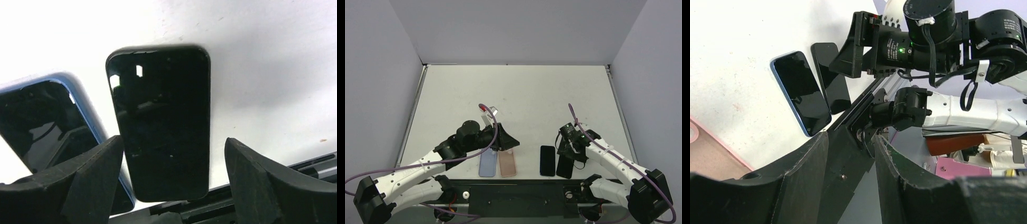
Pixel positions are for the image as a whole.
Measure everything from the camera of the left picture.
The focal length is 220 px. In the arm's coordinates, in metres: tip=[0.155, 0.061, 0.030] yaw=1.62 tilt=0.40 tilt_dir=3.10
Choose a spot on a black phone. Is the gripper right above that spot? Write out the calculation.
Black phone: pixel (162, 126)
Going straight down, the gripper lands at: (173, 123)
Offset right in the picture: about -0.008 m
Offset up in the picture: about -0.003 m
Picture right, in the arm's axes = (cos(yaw), sin(yaw)) = (cos(1.62), sin(1.62)) = (-0.049, 0.999)
Picture up, in the arm's axes = (-sin(yaw), cos(yaw)) = (-0.999, -0.049)
Move = offset right * picture right + offset up * picture up = -0.008 * (-0.049, 0.999) + (-0.003) * (-0.999, -0.049) = (0.003, -0.008) m
New position = tip + move = (0.155, 0.061) + (0.003, -0.008) = (0.158, 0.053) m
Length of the move = sqrt(0.003^2 + (-0.008)^2) = 0.009 m
Lined up (within 0.02 m)? 0.009 < 0.02, so yes
